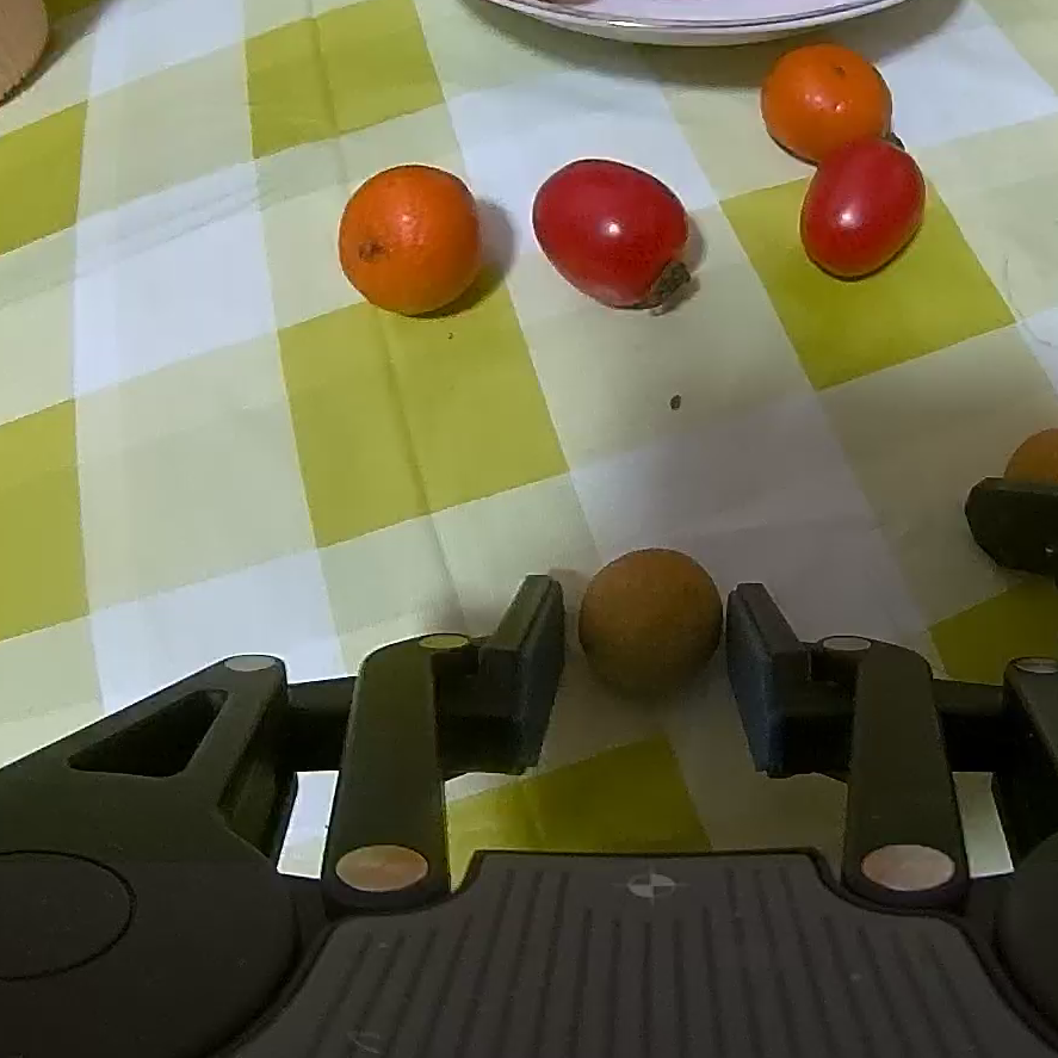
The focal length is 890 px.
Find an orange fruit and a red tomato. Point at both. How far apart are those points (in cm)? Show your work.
Orange fruit: pixel (410, 226), depth ~ 18.0 cm
Red tomato: pixel (608, 226), depth ~ 18.6 cm
Gap in the image plane ~ 4.1 cm
Depth gap = 18.6 - 18.0 = 0.6 cm
Distance = sqrt(gap in the image plane**2 + depth gap**2) = sqrt(4.1**2 + 0.6**2) = 4.1 cm
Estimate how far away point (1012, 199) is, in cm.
22.0
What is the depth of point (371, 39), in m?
0.24
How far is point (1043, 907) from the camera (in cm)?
5.2
